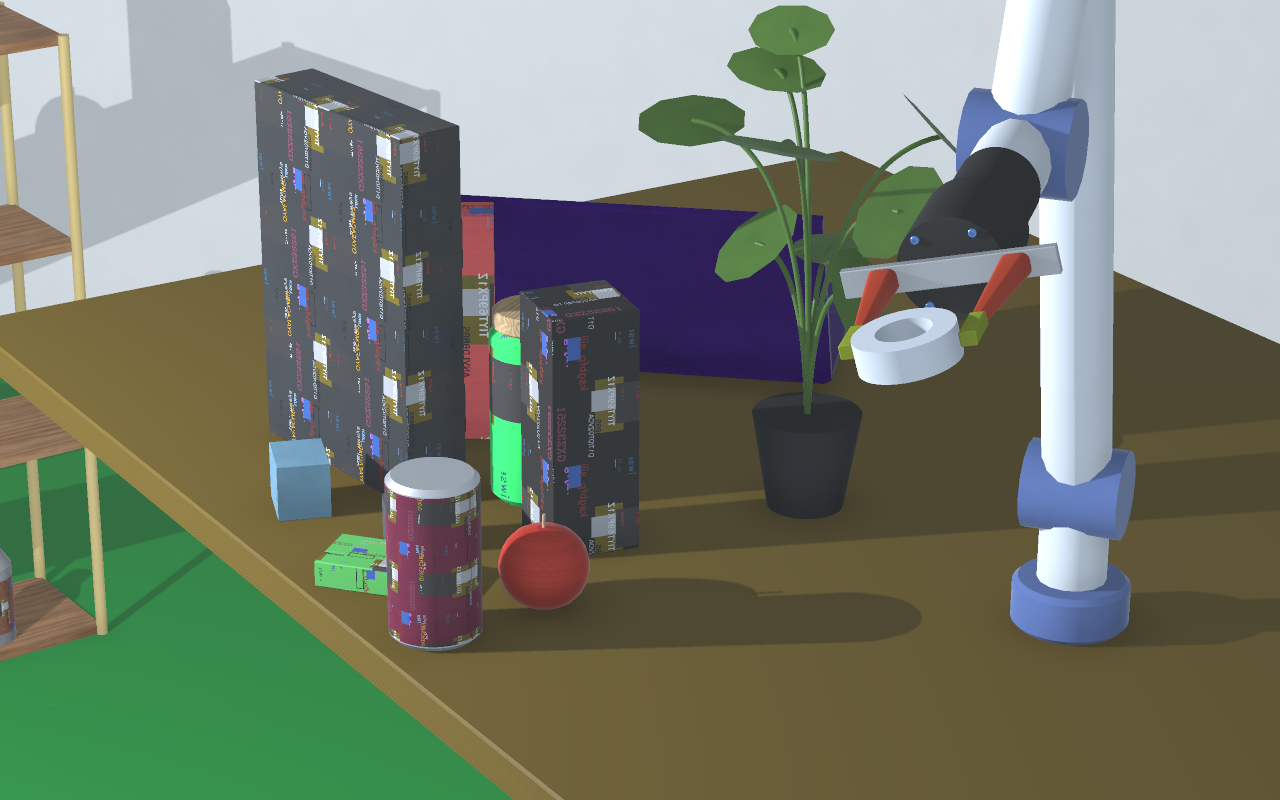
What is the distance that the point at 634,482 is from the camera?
2366 millimetres

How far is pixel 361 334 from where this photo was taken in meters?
2.445

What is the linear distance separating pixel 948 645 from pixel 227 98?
9.159 ft

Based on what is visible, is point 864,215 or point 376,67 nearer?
point 864,215

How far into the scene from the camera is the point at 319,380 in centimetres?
251.0

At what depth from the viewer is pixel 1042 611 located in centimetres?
223.3

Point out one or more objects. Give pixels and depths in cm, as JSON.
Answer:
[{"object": "block", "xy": [300, 479], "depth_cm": 241.9}, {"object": "can", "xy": [433, 553], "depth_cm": 219.3}]

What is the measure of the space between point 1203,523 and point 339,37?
256.7 cm

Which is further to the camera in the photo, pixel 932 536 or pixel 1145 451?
pixel 1145 451

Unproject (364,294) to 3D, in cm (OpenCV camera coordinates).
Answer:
(-20.9, -8.0, 242.9)

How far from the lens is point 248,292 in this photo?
2896 millimetres

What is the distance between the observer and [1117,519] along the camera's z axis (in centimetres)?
220.7

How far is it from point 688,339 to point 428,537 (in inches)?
21.22

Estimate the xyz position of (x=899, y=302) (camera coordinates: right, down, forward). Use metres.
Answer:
(0.233, -0.088, 2.878)

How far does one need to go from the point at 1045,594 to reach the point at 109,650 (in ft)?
6.789

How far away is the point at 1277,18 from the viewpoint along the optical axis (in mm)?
4521

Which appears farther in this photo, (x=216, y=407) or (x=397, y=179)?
(x=216, y=407)

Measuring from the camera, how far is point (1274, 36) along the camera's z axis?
14.865 ft
